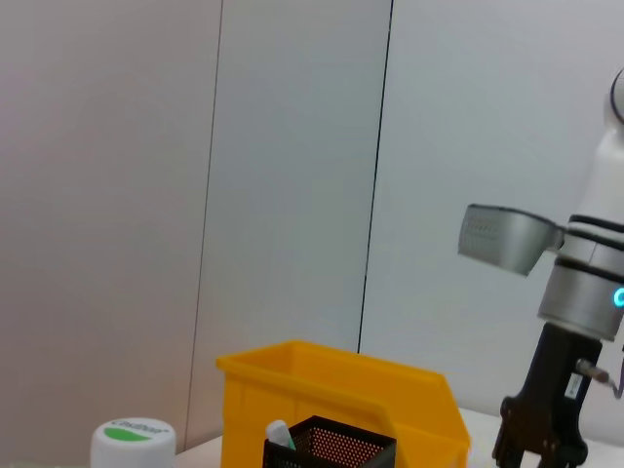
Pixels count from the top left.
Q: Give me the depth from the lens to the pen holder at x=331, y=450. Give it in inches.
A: Approximately 18 inches
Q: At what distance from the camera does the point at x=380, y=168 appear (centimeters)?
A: Approximately 98 centimeters
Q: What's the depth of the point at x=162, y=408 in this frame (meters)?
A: Approximately 0.62 meters
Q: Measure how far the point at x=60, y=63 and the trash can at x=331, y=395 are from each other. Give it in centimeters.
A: Approximately 35 centimeters
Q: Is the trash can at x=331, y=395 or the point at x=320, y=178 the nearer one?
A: The trash can at x=331, y=395
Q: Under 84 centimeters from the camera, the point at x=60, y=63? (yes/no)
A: Yes
